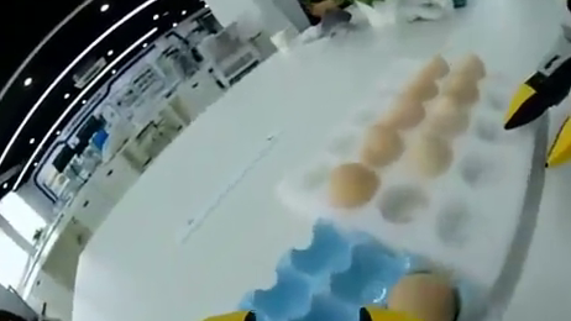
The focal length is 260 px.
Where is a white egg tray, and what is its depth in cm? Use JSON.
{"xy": [455, 219], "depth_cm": 16.1}
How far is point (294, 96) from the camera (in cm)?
53.6
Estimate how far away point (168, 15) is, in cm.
428.3
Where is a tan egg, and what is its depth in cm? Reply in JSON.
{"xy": [354, 182], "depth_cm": 21.3}
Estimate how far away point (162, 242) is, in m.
0.416
